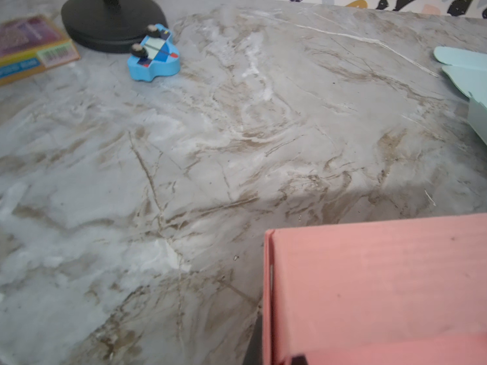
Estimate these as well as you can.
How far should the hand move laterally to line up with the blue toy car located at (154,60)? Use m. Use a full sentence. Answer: The off-center distance of the blue toy car located at (154,60) from the gripper centerline is 0.124 m left.
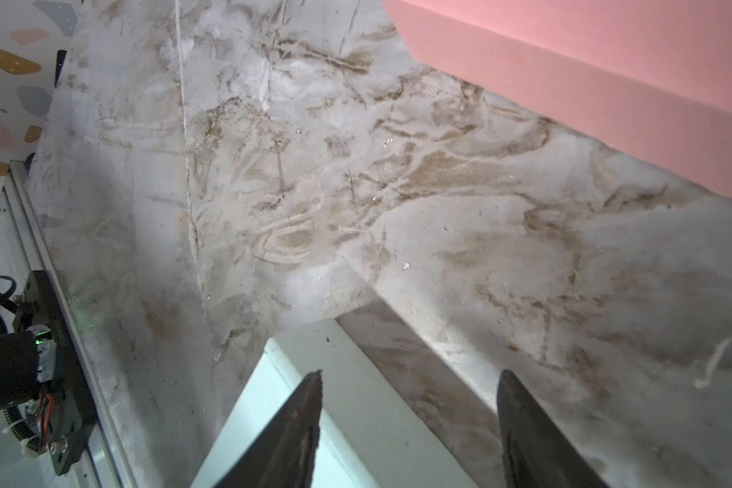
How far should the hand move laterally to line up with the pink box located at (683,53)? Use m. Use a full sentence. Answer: The off-center distance of the pink box located at (683,53) from the gripper centerline is 0.066 m right.
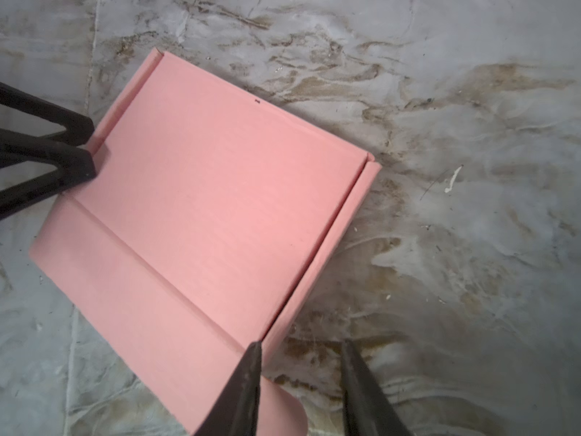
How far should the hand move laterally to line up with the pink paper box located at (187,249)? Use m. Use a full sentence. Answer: The off-center distance of the pink paper box located at (187,249) from the gripper centerline is 0.056 m left.
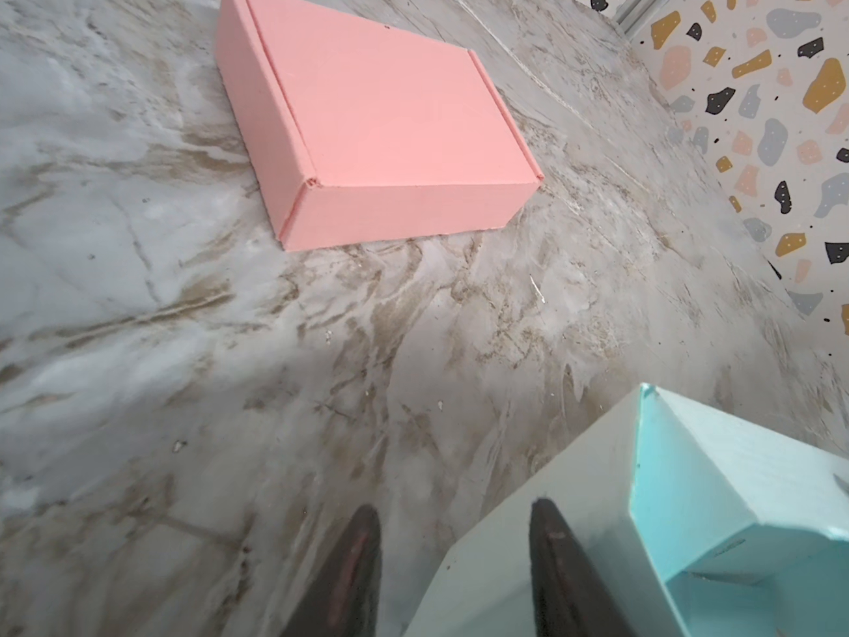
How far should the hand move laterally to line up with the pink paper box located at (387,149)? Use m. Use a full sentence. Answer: The off-center distance of the pink paper box located at (387,149) from the gripper centerline is 0.028 m left.
